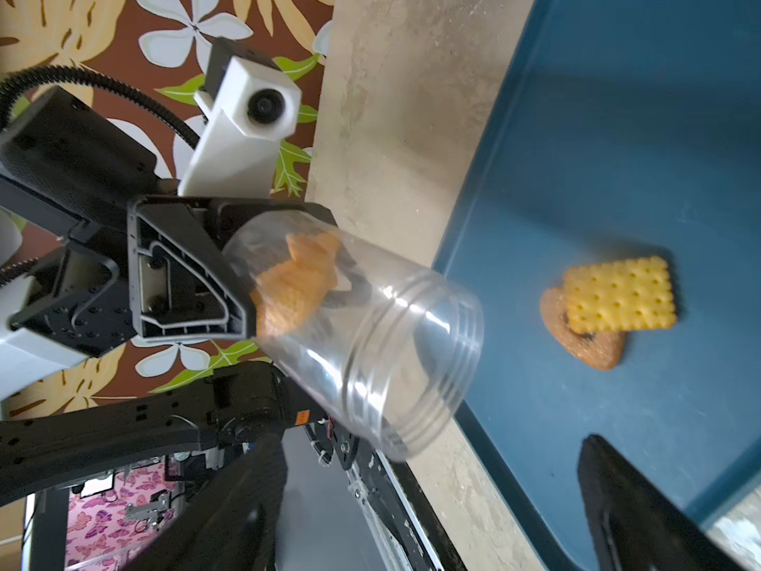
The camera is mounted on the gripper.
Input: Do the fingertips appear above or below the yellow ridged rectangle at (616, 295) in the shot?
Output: below
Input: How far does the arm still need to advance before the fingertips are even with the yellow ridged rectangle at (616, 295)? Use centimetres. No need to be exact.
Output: 9
